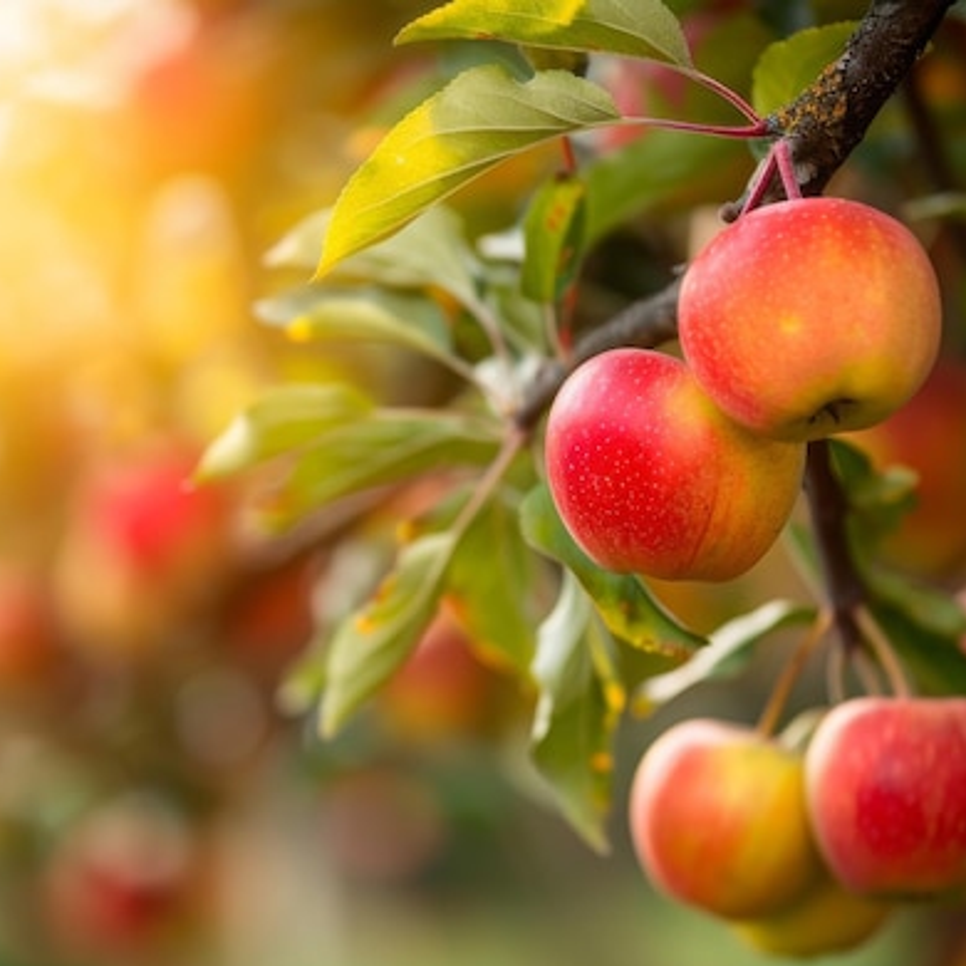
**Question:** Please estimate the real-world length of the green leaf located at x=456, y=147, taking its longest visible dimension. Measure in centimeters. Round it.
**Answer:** 8 cm.

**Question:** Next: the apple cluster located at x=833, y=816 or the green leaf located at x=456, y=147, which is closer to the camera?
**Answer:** The green leaf.

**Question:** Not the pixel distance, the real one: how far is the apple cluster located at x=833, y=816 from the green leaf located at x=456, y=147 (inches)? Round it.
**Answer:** 9 in.

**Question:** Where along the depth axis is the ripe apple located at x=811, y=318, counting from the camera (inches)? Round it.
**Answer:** 25 in.

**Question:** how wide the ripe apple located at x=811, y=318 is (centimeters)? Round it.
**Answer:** 6 cm.

